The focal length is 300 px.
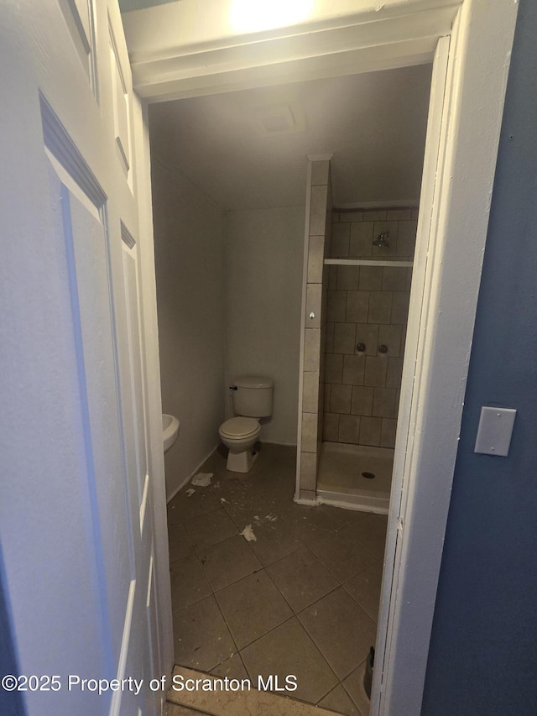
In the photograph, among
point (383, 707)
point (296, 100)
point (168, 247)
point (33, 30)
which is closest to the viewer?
point (33, 30)

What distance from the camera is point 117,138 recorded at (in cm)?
60

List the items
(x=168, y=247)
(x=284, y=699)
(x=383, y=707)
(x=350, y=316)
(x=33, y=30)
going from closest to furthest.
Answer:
(x=33, y=30)
(x=383, y=707)
(x=284, y=699)
(x=168, y=247)
(x=350, y=316)

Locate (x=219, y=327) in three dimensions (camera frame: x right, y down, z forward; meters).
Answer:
(-0.49, -0.30, 2.97)

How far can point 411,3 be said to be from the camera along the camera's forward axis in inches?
24.1

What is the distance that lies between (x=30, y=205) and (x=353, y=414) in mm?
2915

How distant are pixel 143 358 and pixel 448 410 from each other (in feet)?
2.74

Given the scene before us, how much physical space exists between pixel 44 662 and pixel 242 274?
2.93m

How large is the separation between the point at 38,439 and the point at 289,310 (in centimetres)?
273

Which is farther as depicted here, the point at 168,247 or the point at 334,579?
the point at 168,247

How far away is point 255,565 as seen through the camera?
65.7 inches

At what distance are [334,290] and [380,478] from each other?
5.57ft

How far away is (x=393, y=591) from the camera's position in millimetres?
832

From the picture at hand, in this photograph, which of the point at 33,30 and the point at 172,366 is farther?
the point at 172,366

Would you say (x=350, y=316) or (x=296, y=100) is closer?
(x=296, y=100)

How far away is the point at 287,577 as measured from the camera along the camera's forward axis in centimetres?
160

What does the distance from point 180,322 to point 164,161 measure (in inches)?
41.7

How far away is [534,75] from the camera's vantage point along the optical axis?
1.92 ft

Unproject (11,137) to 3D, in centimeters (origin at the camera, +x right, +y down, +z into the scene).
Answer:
(-20, -17, 23)

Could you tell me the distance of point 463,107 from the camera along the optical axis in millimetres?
606

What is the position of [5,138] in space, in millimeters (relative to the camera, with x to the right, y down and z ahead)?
(-203, -169, 228)

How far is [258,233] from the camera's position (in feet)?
9.46

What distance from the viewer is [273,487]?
7.86 ft
